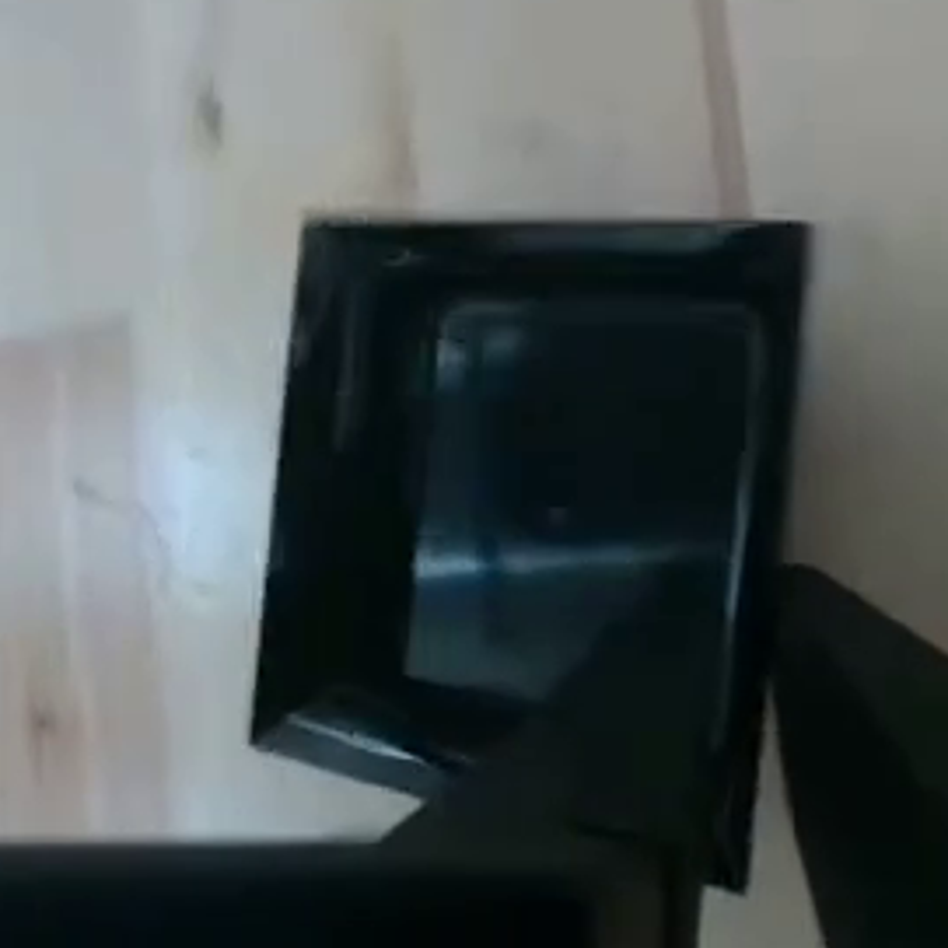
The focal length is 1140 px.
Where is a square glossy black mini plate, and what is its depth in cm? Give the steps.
Location: (543, 369)
Endpoints: (273, 508), (778, 557)
Apparent span = sqrt((778 - 273)**2 + (557 - 508)**2) = 507 px
Physical span ~ 5.1 cm
Distance from the camera = focal length * physical span / apparent span = 1140 * 5.1 / 507 = 11.5 cm
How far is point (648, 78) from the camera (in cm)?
12.6
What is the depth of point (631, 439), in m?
0.110
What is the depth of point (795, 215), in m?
0.118
